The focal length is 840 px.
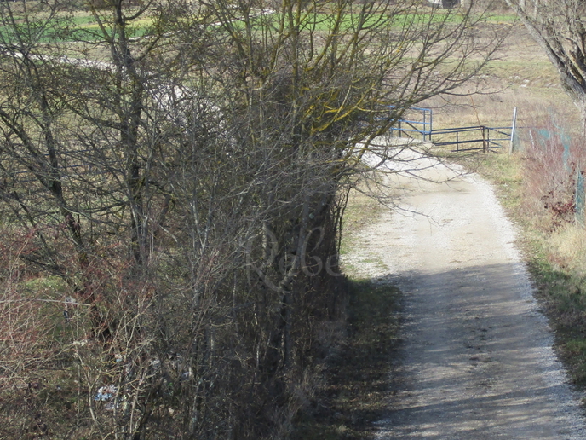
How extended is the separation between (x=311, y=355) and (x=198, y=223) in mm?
4873

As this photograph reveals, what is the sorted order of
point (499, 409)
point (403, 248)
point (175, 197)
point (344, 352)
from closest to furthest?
point (175, 197)
point (499, 409)
point (344, 352)
point (403, 248)

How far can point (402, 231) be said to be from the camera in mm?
21085

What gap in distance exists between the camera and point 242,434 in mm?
8202

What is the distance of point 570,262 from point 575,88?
10312 millimetres

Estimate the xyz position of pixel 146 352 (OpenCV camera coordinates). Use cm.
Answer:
(-112, 102, 644)

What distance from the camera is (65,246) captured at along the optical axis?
899 centimetres

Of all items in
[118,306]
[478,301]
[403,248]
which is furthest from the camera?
[403,248]

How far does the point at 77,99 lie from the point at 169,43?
1.38m

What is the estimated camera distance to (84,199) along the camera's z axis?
29.8ft

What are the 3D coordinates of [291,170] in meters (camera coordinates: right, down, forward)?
(-0.01, -0.53, 9.03)

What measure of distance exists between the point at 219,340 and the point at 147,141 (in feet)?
7.42

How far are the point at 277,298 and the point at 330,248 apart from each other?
4.44m

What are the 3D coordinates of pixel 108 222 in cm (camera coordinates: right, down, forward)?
(-191, 3, 877)

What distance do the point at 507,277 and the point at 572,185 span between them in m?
4.04

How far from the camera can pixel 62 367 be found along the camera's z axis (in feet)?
20.5

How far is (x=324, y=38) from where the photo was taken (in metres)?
11.3

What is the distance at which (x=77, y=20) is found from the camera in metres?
9.89

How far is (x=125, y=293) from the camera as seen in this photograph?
657 centimetres

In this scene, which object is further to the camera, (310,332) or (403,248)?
(403,248)

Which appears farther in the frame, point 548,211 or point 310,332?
point 548,211

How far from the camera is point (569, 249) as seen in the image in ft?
54.1

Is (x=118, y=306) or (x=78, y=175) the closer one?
(x=118, y=306)
